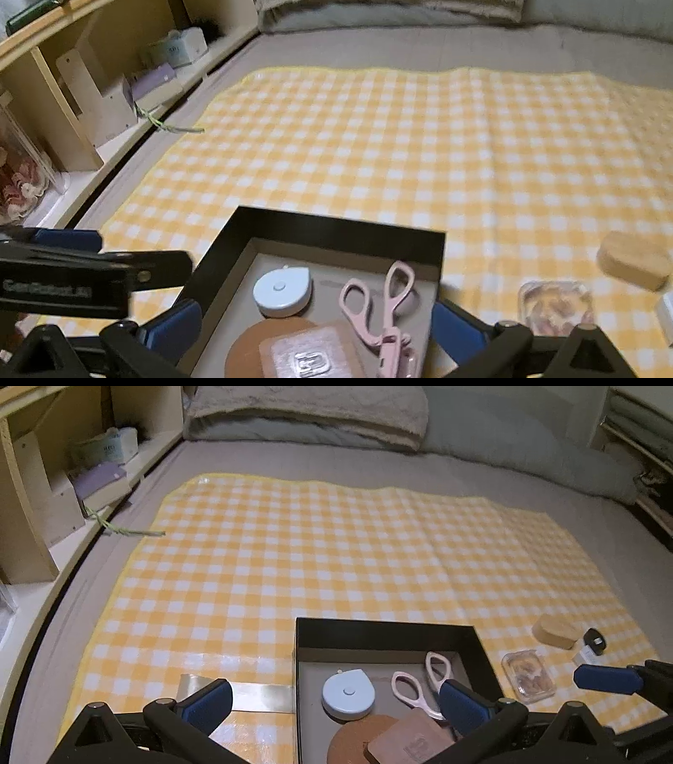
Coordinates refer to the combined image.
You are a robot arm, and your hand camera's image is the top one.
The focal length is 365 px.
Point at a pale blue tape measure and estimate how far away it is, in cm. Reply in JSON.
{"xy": [283, 292], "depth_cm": 32.4}
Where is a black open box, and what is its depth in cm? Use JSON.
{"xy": [336, 224], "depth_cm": 32.0}
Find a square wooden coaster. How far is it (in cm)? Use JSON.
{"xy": [314, 362], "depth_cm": 26.4}
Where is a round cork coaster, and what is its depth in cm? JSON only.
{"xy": [246, 355], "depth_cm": 29.2}
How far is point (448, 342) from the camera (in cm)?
11.4
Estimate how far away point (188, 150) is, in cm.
56.6
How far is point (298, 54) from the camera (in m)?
0.799
